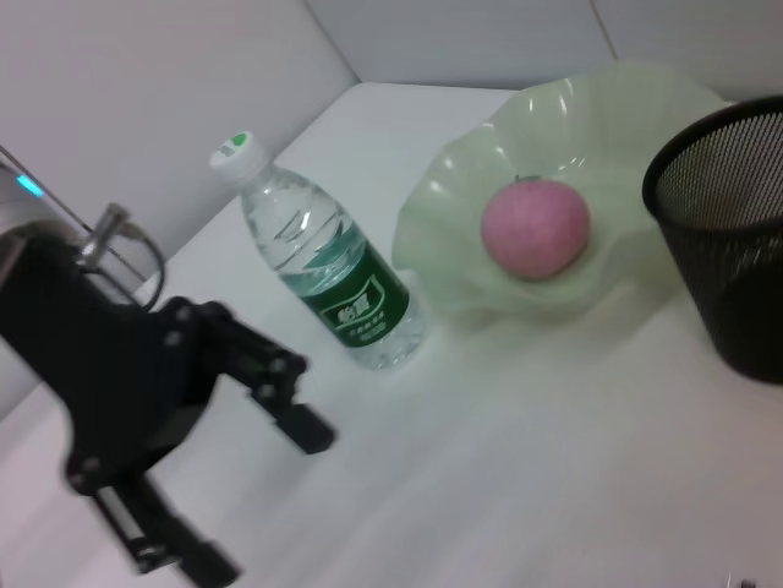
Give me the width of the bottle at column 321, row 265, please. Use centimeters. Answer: Just about 5.6 centimeters.
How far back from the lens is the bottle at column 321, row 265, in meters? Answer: Around 0.445 meters.
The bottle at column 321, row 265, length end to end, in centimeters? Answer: Probably 18.0 centimeters.
